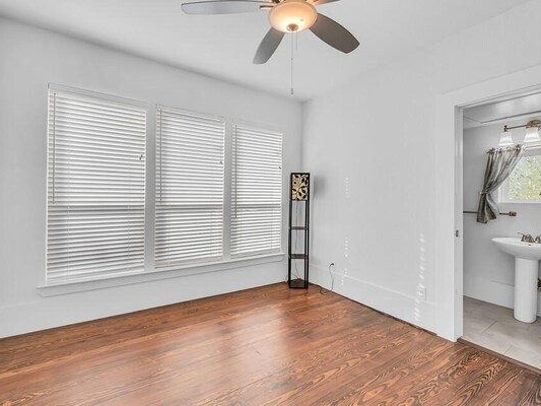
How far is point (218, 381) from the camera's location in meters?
1.96

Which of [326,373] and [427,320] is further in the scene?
[427,320]

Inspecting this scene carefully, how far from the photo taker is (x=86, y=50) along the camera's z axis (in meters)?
2.81

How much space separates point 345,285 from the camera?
3666 mm

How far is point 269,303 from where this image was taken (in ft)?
11.1

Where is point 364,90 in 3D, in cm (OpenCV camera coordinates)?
(111, -132, 344)

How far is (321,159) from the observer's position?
4071mm

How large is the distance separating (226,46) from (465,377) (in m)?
3.36

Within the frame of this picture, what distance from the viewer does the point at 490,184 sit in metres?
3.49

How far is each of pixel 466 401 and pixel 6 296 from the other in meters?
3.57

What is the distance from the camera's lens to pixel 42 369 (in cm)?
206

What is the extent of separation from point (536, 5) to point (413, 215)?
1.82 metres

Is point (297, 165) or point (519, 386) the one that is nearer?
point (519, 386)

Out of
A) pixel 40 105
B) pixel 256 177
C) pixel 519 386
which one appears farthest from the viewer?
pixel 256 177

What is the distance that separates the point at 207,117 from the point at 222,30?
1116mm

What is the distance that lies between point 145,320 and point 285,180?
8.16ft

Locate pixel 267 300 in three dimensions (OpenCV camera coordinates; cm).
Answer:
(-4, 117, 349)

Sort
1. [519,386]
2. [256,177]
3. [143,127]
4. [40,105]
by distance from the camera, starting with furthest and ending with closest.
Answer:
[256,177] > [143,127] > [40,105] > [519,386]

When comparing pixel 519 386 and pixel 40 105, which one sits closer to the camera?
pixel 519 386

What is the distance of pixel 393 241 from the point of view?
3.13m

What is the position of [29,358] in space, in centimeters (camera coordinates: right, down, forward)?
(-181, 117, 219)

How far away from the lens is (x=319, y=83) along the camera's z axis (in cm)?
368

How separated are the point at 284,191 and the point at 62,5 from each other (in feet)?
9.87
